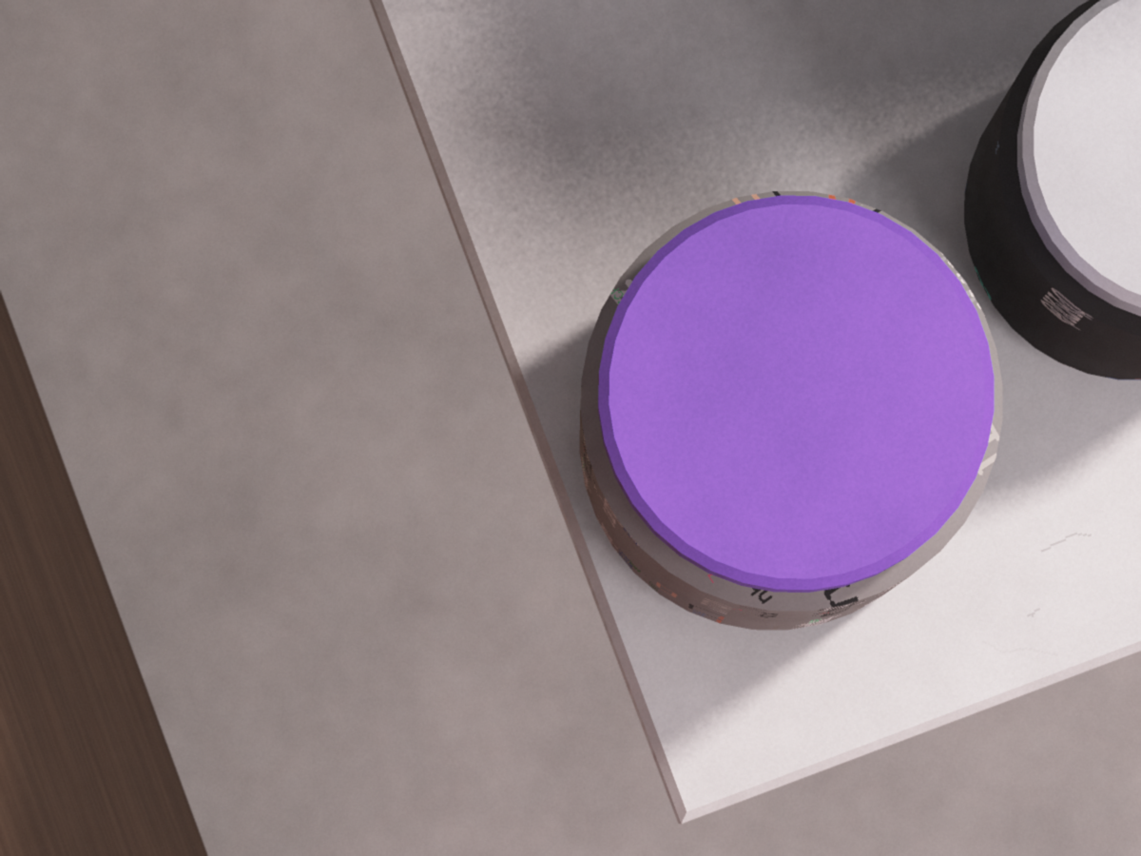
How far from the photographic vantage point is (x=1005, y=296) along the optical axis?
0.990 meters

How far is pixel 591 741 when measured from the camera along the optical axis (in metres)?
1.828

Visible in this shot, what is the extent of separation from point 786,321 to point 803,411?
17 mm

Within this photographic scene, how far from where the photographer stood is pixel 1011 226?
3.066 feet

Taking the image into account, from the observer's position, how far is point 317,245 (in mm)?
1844

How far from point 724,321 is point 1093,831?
957 millimetres

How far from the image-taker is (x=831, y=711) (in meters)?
1.012

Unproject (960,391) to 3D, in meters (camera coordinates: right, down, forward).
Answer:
(0.074, -0.007, 0.900)

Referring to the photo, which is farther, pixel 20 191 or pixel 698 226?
pixel 20 191

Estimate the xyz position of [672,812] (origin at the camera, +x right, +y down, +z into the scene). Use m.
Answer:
(0.039, 0.149, 1.826)

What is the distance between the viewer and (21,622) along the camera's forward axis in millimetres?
1436

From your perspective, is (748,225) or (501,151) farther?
(501,151)

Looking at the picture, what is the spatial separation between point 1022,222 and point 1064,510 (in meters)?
0.104

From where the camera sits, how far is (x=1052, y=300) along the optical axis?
0.945 meters

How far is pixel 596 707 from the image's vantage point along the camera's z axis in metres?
1.830

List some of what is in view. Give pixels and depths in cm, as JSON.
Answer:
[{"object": "jar", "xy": [787, 409], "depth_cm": 90.0}]

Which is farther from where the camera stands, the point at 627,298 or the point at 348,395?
the point at 348,395

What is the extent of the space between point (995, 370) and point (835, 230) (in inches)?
1.77
